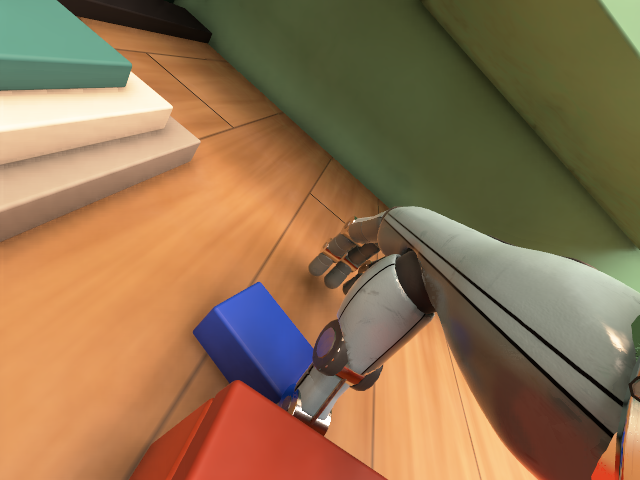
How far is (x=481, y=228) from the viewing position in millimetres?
590

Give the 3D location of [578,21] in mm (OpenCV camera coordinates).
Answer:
(181, -153, 198)

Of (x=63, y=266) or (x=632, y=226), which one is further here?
(x=632, y=226)

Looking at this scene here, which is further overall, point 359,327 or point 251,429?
point 359,327

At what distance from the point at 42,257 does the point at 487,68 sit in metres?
0.557

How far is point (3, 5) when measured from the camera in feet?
0.454

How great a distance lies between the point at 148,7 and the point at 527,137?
625 millimetres

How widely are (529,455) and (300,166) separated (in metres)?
0.414

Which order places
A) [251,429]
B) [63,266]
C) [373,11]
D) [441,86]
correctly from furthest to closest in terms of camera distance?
[441,86] > [373,11] > [63,266] > [251,429]

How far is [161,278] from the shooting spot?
0.566 feet

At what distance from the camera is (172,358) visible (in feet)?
0.487

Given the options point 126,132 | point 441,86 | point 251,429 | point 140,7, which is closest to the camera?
point 251,429

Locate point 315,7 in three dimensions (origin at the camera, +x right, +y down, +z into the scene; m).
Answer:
(-0.007, -0.381, 0.462)

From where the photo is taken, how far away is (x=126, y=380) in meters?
0.130

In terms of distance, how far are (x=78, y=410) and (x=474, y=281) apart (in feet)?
0.508

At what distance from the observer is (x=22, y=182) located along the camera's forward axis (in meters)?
0.131

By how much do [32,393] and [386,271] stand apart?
14.4 cm

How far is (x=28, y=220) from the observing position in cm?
13.7

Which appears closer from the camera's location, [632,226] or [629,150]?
[629,150]

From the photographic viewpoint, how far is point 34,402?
108 millimetres

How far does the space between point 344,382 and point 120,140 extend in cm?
20.3

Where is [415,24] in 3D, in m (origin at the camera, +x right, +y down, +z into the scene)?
(0.152, -0.343, 0.449)

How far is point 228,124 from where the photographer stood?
0.364 metres
